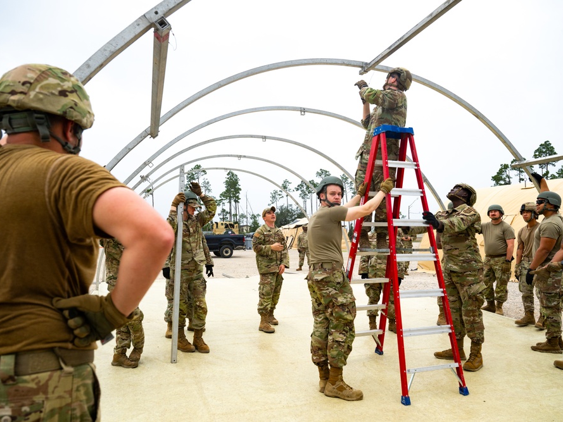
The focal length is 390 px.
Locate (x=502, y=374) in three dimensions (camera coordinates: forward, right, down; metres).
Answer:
(4.69, 2.62, 1.95)

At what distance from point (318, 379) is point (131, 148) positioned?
4.63 meters

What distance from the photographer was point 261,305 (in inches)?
265

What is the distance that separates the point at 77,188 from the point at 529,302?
7.76m

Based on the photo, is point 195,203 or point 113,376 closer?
point 113,376

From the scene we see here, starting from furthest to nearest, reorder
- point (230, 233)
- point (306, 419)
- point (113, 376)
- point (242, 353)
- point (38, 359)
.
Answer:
point (230, 233) → point (242, 353) → point (113, 376) → point (306, 419) → point (38, 359)

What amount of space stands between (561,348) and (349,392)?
359 cm

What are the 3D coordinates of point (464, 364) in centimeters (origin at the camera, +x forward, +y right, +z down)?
(488, 226, 190)

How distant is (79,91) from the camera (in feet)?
4.98

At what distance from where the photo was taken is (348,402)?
3932 mm

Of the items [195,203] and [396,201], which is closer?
[396,201]

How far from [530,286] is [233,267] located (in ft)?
44.0

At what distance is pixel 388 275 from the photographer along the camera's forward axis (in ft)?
16.0

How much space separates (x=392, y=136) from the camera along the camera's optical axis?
465cm

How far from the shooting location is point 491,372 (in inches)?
187

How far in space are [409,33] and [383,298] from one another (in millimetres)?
3156

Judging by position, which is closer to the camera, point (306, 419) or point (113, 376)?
point (306, 419)

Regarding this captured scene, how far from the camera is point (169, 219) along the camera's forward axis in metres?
5.77

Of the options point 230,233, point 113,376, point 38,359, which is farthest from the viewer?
point 230,233

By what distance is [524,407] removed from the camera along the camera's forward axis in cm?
383

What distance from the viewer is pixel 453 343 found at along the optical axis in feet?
13.8

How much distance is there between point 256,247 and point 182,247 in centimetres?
185

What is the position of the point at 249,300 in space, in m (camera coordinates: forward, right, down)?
(9.23, -0.74, 2.11)
